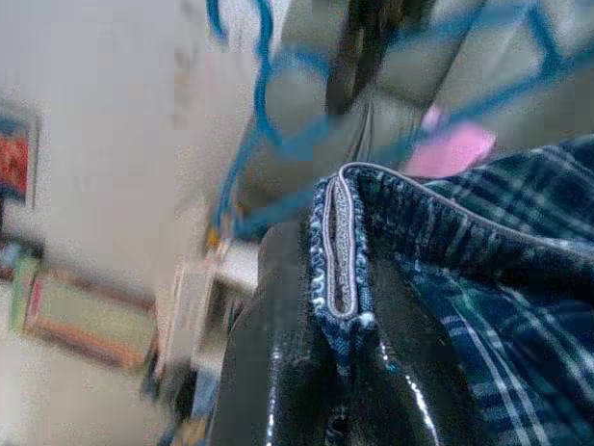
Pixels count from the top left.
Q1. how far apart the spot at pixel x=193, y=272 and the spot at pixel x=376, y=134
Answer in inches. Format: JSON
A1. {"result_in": 27.1}

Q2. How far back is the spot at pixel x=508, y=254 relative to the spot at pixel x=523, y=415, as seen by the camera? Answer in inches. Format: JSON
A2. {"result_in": 1.1}

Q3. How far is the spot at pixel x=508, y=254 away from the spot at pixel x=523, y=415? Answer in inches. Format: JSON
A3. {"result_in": 1.7}

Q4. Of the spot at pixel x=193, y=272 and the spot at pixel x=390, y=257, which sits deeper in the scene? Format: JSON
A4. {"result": "spot at pixel x=193, y=272"}

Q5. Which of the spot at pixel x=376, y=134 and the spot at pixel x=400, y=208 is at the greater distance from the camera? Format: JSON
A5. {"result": "spot at pixel x=376, y=134"}

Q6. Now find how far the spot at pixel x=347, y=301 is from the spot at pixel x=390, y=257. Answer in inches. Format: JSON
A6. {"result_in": 0.7}

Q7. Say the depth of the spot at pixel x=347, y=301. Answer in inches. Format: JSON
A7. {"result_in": 2.4}

